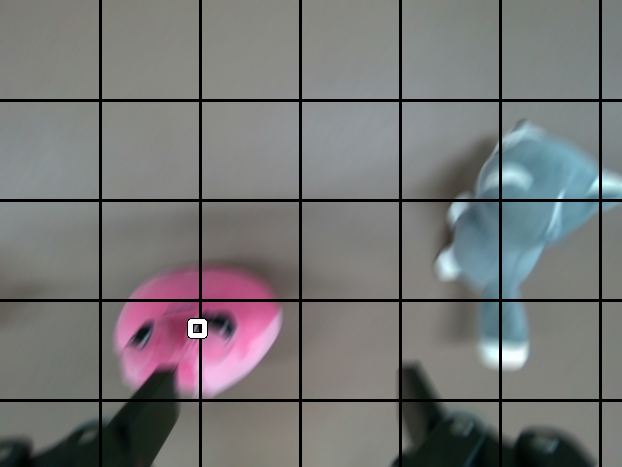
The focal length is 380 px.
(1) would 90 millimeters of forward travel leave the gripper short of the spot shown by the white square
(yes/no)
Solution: Yes
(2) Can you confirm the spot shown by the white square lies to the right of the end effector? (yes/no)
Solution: No
